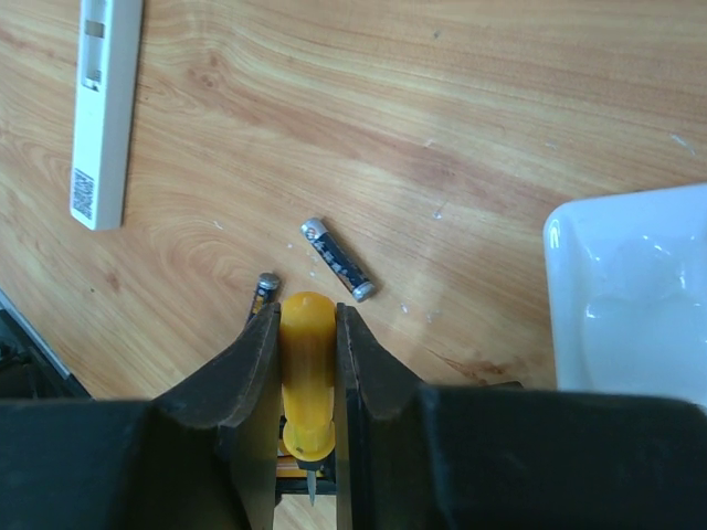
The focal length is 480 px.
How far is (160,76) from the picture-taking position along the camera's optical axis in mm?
264

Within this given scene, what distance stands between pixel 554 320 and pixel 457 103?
0.267ft

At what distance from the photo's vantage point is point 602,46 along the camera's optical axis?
14.7cm

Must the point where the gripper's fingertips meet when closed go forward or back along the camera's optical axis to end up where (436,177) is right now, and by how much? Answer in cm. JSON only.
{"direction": "forward", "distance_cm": 3.3}

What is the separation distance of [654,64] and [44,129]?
40.1 centimetres

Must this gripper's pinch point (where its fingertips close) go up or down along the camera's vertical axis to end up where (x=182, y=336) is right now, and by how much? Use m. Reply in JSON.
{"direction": "down", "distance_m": 0.027}

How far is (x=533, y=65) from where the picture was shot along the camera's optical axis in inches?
6.21

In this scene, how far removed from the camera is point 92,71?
0.268m

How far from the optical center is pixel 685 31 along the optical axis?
136 mm

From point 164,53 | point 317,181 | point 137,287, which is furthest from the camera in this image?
point 137,287

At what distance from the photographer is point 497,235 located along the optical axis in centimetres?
17.1

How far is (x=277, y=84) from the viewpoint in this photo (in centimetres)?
21.7

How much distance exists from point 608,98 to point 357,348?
10.9cm

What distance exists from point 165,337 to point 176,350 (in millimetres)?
13

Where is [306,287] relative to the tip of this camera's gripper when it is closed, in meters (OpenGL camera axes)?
(-0.001, 0.006, -0.076)

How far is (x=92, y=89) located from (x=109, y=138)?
0.030 m

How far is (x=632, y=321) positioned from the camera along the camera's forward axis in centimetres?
13.5

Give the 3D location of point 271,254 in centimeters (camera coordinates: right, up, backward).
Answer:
(-4.1, 0.5, -23.4)

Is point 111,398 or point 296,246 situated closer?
point 296,246

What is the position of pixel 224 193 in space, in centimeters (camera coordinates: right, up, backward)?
(-6.9, 3.8, -24.7)

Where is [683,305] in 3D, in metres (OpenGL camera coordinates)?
(0.083, -0.010, -0.128)

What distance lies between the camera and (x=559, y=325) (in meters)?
0.148

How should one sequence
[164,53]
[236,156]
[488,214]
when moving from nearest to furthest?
[488,214] < [236,156] < [164,53]

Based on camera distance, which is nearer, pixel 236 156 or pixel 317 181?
pixel 317 181

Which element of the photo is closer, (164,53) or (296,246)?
(296,246)

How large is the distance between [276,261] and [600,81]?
0.490 ft

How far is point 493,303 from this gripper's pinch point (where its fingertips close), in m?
0.076
